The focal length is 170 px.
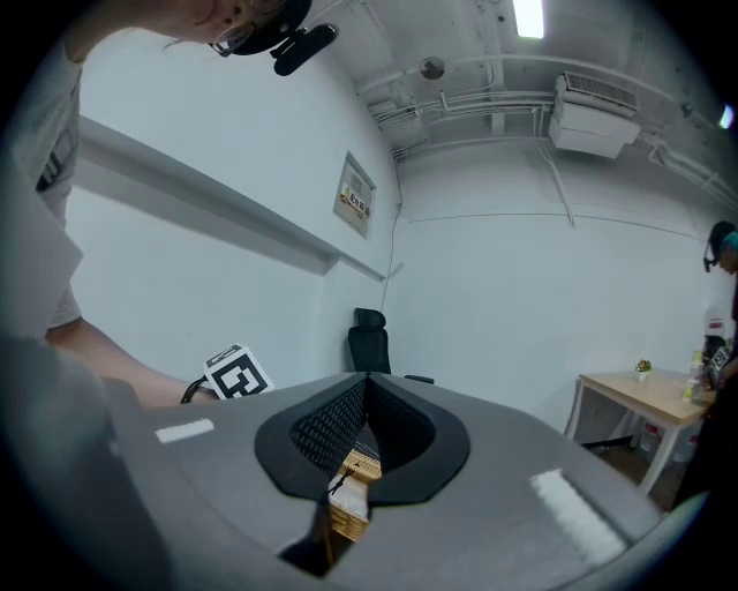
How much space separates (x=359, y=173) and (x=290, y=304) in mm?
1124

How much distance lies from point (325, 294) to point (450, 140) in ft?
7.033

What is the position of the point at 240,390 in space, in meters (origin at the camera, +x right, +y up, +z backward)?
(-0.152, -0.121, -0.159)

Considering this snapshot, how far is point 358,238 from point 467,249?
0.963 meters

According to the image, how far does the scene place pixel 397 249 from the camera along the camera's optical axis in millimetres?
1720

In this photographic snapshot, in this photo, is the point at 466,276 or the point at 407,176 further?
the point at 407,176

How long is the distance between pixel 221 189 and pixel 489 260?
5.807ft

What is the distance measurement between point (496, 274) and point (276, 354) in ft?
5.491

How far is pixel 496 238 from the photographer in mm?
1282

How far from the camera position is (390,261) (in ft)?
5.556

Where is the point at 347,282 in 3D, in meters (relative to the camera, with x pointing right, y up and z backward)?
(-0.156, 0.041, -1.209)

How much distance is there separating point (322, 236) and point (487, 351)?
4.739 feet

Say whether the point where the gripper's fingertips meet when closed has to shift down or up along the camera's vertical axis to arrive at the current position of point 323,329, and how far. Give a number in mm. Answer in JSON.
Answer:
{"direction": "down", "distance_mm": 213}

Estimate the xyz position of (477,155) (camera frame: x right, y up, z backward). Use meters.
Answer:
(1.183, 1.454, -1.441)

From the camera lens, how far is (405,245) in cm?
168.5

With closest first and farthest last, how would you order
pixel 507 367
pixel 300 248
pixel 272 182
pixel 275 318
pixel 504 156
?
1. pixel 272 182
2. pixel 275 318
3. pixel 300 248
4. pixel 507 367
5. pixel 504 156

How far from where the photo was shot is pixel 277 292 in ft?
2.804

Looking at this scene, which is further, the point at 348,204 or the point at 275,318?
the point at 348,204

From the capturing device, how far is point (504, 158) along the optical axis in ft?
4.249

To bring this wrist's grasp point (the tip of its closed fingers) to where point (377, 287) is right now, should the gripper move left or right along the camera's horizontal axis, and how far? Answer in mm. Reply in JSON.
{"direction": "right", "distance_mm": 79}

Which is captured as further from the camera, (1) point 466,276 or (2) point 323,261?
(1) point 466,276

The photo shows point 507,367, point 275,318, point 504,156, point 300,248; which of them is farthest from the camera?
point 504,156

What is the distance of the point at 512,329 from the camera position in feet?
3.630

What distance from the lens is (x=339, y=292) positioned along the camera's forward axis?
1.142 m

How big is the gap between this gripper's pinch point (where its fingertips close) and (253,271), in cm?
84.5

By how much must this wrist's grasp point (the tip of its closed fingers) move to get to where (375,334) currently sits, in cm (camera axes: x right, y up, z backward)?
(5.1, -31.7, -125.9)

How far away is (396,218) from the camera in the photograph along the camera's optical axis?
1.782m
